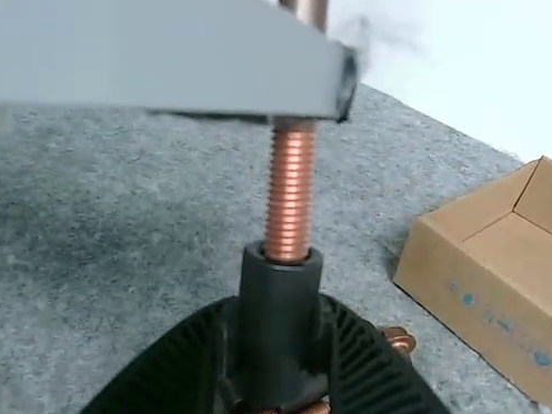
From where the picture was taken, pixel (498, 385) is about 0.250 m away.
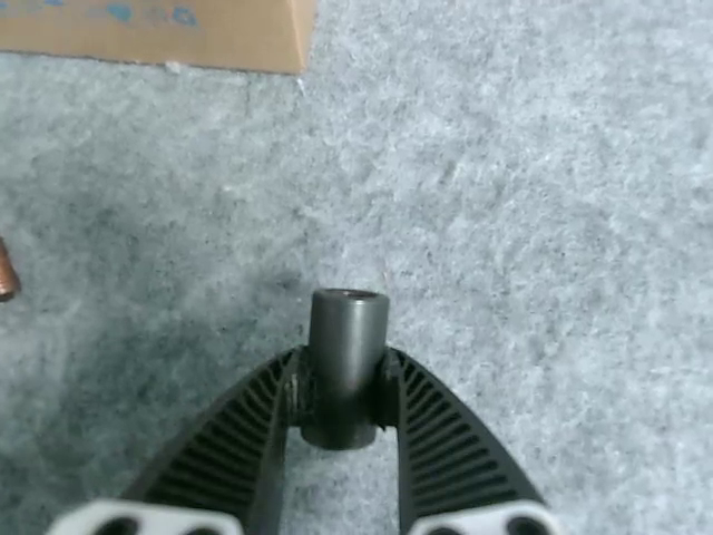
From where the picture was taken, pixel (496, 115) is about 0.186 m away.
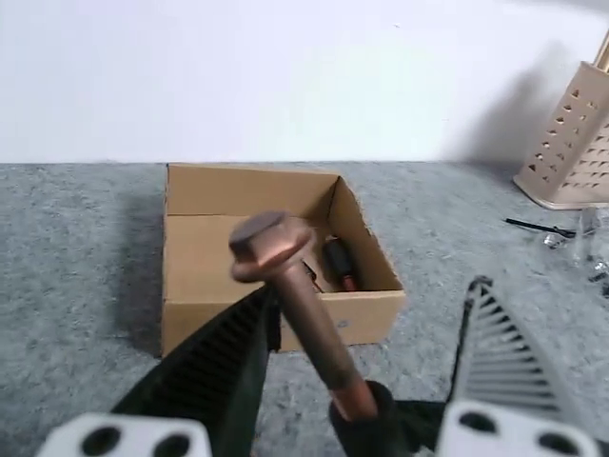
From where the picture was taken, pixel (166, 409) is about 0.080 m away.
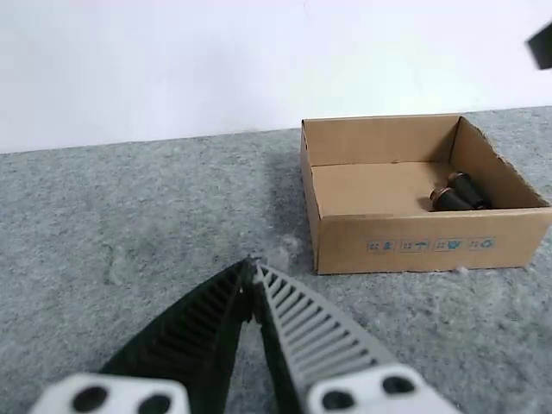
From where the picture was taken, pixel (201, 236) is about 0.314 m away.
